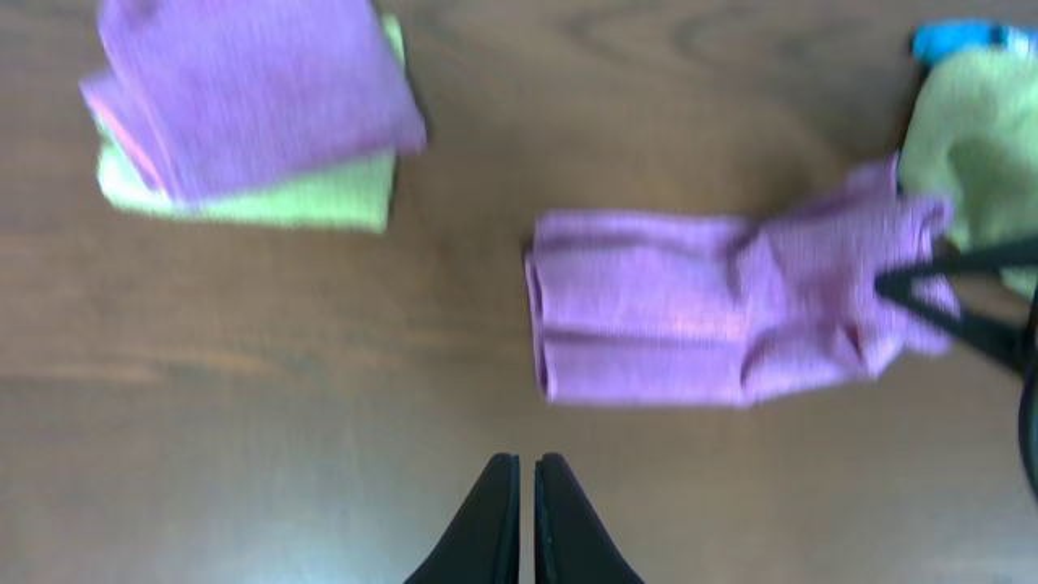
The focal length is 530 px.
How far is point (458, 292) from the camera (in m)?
0.33
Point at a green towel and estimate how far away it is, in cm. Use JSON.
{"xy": [970, 140], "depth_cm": 43.1}
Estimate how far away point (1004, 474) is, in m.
0.39
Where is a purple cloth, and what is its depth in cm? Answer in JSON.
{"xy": [719, 310], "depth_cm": 33.1}
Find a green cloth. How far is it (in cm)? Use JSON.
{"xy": [336, 197], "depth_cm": 31.0}
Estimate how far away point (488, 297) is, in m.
0.34
